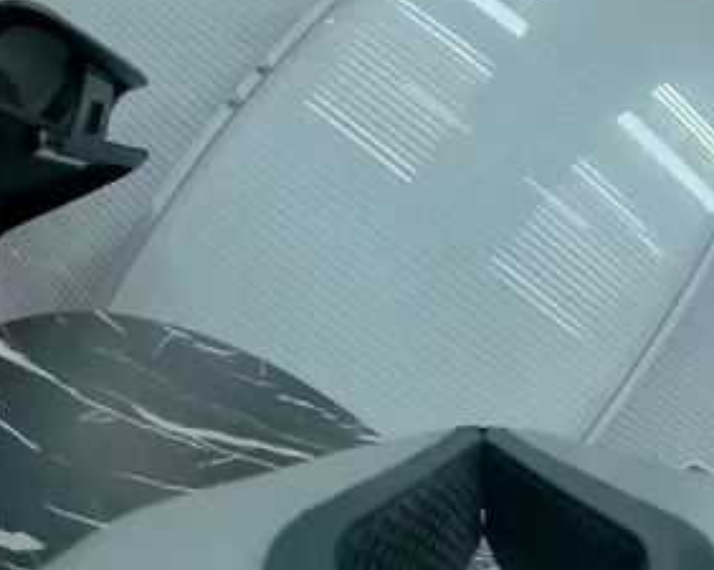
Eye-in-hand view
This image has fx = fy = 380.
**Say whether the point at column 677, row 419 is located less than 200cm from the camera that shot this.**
Yes.

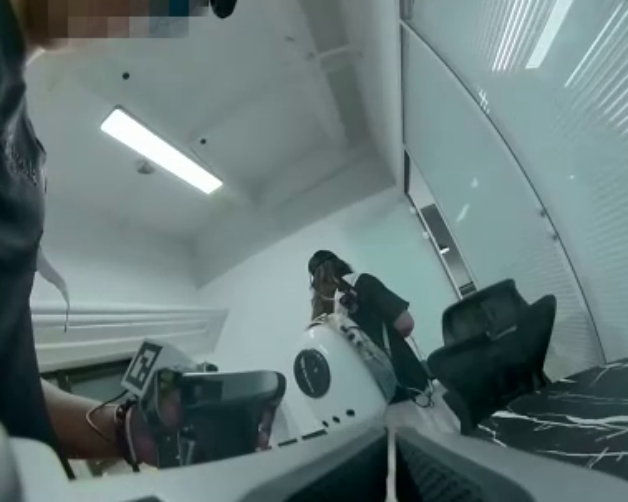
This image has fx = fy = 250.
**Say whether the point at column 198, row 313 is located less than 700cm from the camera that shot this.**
Yes.

